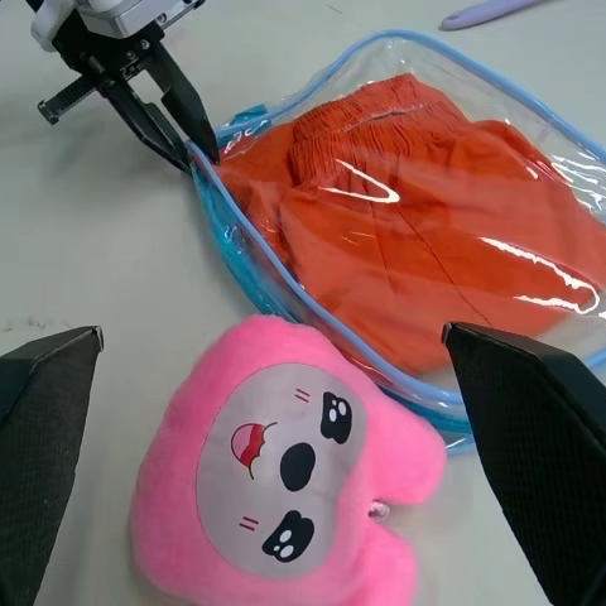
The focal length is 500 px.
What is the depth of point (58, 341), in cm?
8.8
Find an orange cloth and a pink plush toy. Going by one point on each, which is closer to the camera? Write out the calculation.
Orange cloth: at (486, 240), depth ≈ 25.1 cm
Pink plush toy: at (279, 448), depth ≈ 15.0 cm
Compare the depths: 15.0 < 25.1
Closer: pink plush toy
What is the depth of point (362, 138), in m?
0.29
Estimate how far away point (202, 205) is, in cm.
30.3
